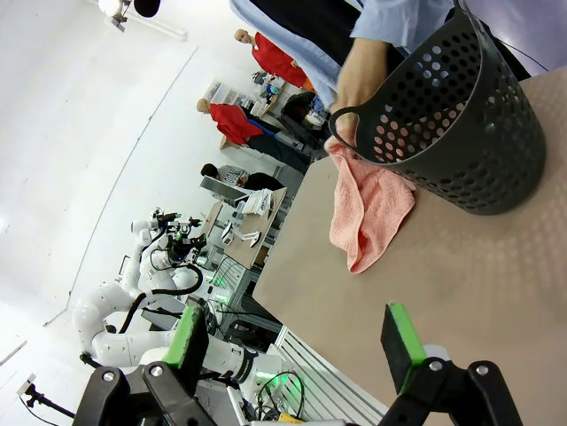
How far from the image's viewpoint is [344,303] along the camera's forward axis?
662 millimetres

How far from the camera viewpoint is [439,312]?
1.390 ft

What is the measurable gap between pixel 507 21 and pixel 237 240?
2692mm

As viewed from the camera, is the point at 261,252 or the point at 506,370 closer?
the point at 506,370

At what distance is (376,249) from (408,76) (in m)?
0.350

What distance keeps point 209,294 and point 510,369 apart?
208.8 centimetres

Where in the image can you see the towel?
(368, 209)

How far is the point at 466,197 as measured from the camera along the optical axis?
1.240 ft

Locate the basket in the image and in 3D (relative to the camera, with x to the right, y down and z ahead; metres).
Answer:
[460,115], at (0.171, -0.100, 0.270)

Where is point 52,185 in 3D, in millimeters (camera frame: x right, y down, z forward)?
(-2626, -382, 2954)

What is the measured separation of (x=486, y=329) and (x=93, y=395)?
0.421m

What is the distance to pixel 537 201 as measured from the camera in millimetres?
340

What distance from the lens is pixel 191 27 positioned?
342.9cm

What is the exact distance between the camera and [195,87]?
3536 millimetres

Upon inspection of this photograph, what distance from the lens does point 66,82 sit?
2.909m

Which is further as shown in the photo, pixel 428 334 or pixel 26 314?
pixel 26 314

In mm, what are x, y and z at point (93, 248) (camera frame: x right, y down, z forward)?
(-2151, 328, 3162)

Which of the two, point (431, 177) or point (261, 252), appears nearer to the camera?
point (431, 177)

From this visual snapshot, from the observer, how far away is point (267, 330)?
93.26 inches
